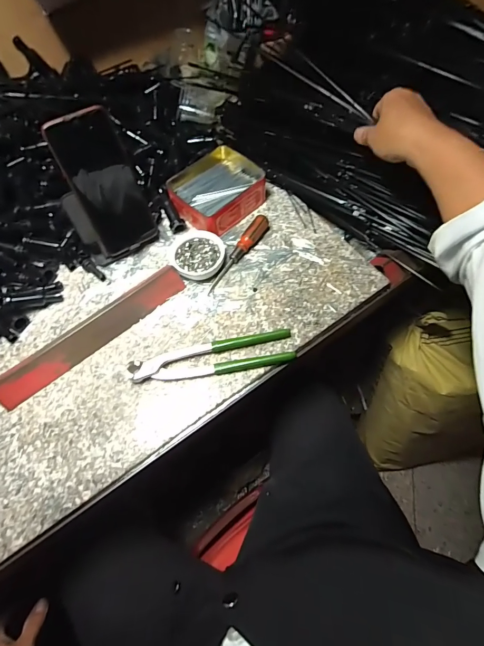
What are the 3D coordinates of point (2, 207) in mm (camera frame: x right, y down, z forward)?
(-332, -160, 491)

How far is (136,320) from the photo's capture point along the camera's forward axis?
0.470m

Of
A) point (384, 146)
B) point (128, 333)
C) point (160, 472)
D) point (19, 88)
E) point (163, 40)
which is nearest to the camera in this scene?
point (384, 146)

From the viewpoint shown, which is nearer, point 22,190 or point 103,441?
point 103,441

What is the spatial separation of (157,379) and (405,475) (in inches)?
38.27

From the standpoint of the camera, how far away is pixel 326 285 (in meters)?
0.484

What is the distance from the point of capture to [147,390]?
1.403 ft

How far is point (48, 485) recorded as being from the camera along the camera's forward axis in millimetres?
385

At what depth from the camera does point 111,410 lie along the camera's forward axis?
16.50 inches

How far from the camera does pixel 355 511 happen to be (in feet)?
1.522

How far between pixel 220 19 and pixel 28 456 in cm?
72.2

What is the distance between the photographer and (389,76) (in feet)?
1.617

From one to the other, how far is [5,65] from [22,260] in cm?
30.8

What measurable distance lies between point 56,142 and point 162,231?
0.177m

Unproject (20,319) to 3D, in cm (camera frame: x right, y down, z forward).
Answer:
(-29.3, -0.5, 46.9)

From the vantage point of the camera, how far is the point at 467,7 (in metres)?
0.485

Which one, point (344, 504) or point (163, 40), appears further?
point (163, 40)

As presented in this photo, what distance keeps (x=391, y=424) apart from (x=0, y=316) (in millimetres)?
805

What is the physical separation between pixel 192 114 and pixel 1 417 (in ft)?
1.835

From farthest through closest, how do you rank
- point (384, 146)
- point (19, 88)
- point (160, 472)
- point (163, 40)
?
point (160, 472)
point (163, 40)
point (19, 88)
point (384, 146)

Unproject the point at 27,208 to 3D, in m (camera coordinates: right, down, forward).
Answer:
(-0.298, -0.159, 0.493)

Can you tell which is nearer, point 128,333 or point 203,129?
point 128,333

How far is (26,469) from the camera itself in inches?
15.49
